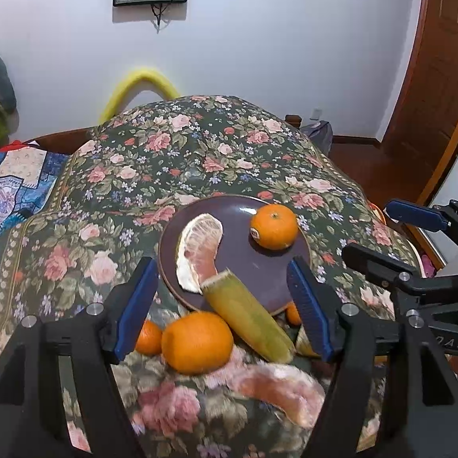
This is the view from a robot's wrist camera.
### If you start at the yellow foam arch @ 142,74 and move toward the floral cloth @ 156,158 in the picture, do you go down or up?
down

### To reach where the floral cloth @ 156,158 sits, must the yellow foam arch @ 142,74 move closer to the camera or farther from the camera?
closer

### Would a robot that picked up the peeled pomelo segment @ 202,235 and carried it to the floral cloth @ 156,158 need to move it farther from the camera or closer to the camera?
farther

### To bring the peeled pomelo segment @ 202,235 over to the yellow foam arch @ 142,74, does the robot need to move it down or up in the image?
up

